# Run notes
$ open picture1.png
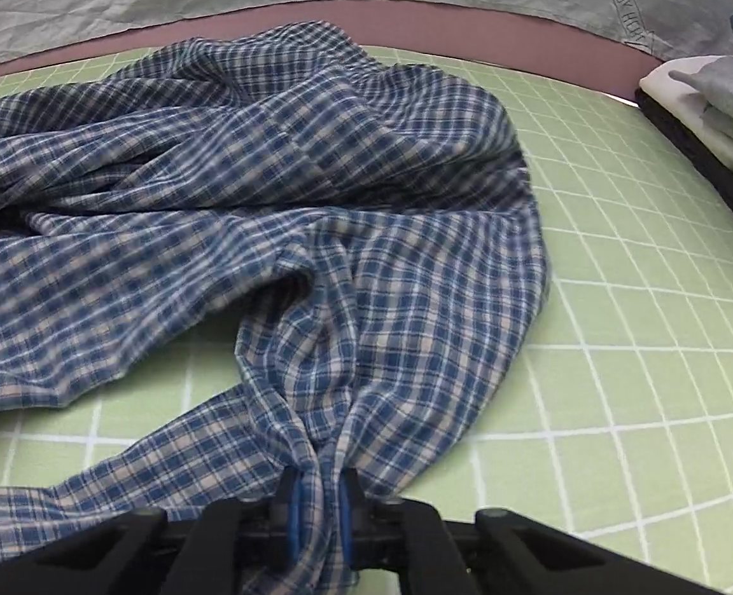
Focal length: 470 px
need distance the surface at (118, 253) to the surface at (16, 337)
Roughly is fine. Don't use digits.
two inches

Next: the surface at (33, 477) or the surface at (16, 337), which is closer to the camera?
the surface at (33, 477)

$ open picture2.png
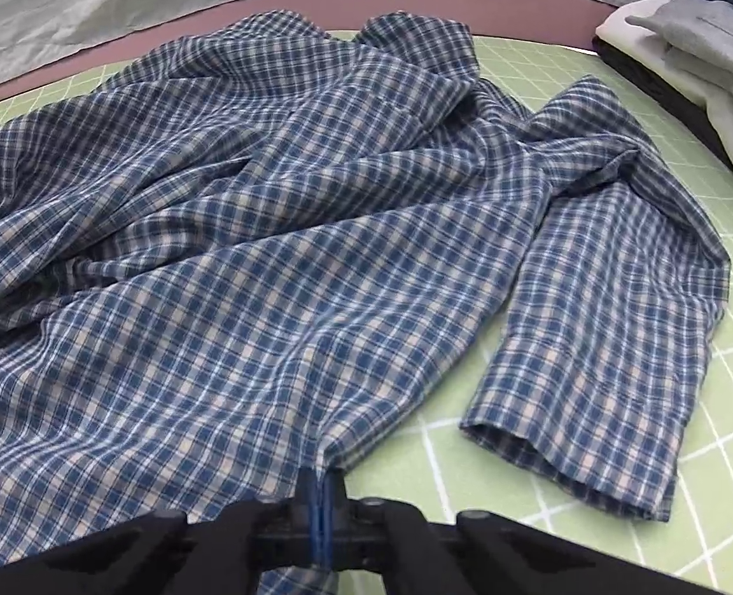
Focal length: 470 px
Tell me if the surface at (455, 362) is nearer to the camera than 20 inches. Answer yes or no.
yes

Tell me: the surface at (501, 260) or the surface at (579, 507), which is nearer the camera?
the surface at (579, 507)

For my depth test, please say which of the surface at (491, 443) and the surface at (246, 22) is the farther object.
the surface at (246, 22)

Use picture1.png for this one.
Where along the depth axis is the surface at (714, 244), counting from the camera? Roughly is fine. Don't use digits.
thirteen inches

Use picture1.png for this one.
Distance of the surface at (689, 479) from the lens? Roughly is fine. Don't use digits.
seven inches

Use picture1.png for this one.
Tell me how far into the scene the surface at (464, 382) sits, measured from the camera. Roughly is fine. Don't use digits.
seven inches

